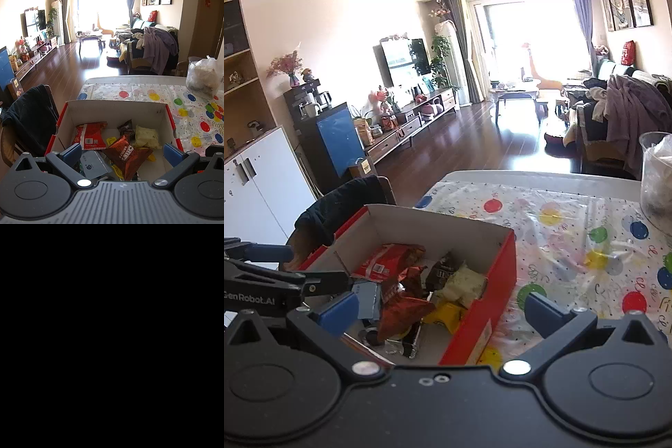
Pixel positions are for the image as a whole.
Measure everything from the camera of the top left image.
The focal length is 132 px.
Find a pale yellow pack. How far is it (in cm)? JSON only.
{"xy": [146, 137], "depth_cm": 34.3}
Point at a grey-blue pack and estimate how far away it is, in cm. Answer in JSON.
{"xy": [94, 163], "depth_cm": 28.5}
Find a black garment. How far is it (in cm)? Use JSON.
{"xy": [30, 117], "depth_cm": 46.7}
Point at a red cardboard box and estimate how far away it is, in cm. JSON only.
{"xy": [170, 117], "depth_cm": 31.3}
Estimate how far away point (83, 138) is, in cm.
33.2
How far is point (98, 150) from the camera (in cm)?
32.3
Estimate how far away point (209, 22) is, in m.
1.61
